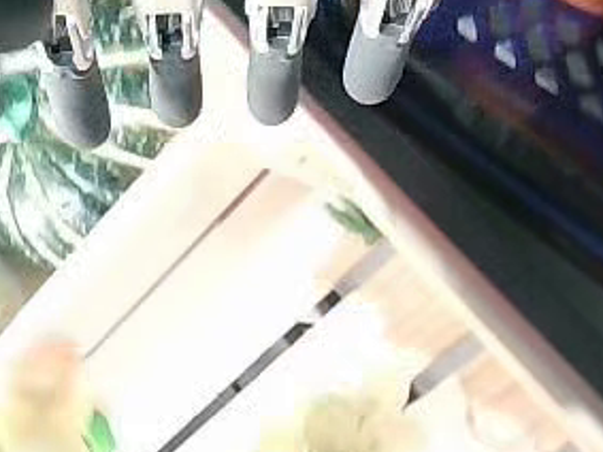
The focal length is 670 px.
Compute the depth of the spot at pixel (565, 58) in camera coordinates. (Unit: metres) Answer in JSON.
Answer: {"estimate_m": 0.40}
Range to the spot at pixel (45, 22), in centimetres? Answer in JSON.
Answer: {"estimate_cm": 7}
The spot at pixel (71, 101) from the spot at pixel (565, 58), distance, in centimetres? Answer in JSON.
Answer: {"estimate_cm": 32}
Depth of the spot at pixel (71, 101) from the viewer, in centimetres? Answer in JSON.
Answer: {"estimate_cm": 17}
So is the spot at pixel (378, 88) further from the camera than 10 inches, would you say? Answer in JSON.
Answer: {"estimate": false}
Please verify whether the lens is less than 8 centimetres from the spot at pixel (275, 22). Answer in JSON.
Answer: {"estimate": false}
